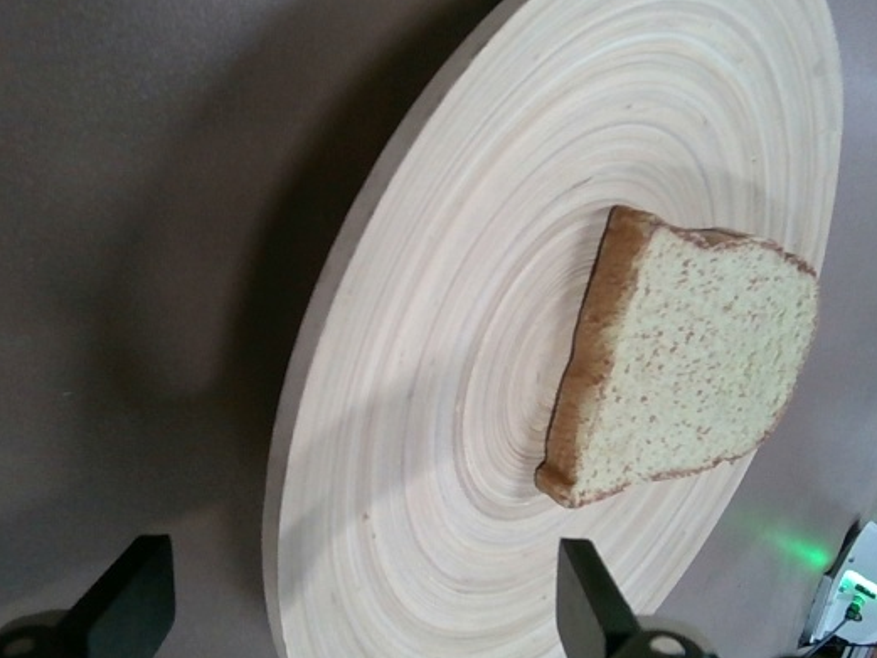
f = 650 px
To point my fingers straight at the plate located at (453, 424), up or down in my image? up
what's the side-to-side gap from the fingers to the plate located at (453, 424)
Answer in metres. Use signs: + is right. 0.026
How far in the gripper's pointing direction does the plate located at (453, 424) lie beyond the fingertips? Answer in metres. 0.059
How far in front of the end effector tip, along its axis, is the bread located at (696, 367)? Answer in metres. 0.118
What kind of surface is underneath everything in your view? Everything is on a plain, smooth, greyish-brown surface.
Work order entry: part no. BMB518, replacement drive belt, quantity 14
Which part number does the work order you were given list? The work order lists part number BMB518.
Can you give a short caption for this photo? A piece of bread rests on a round wooden board between two dark gripper fingers.
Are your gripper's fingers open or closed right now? They are open, with a wide gap between them.
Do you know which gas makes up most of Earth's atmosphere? Nitrogen
